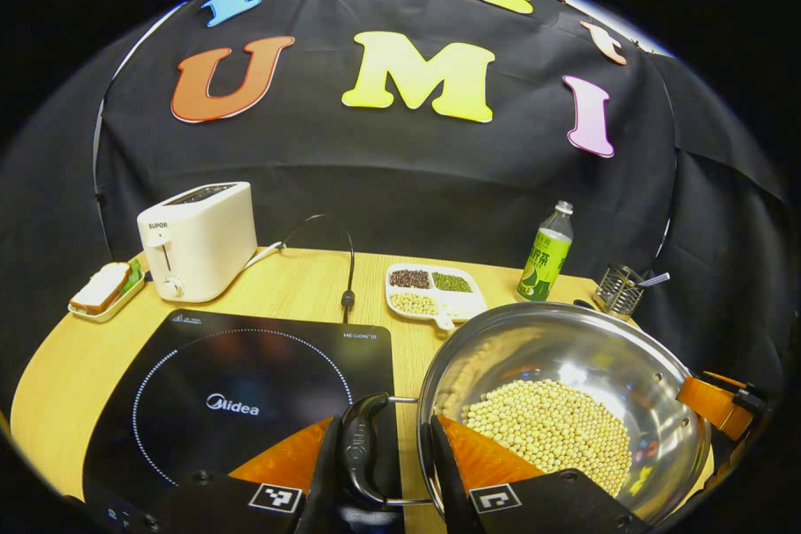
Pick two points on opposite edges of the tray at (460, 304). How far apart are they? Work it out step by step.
True size ≈ 14.4 cm
Opposite edges: (385, 292), (485, 302)
Apparent size = √((485 − 385)² + (302 − 292)²) = 100 px
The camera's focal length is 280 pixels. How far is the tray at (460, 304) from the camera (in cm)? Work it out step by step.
Depth = focal length × true size / apparent size = 280 × 14.4 / 100 = 40.3 cm
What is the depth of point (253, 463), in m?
0.081
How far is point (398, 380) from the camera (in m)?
0.270
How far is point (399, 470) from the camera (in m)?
0.168
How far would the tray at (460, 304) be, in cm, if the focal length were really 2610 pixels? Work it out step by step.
Depth = focal length × true size / apparent size = 2610 × 14.4 / 100 = 375.8 cm
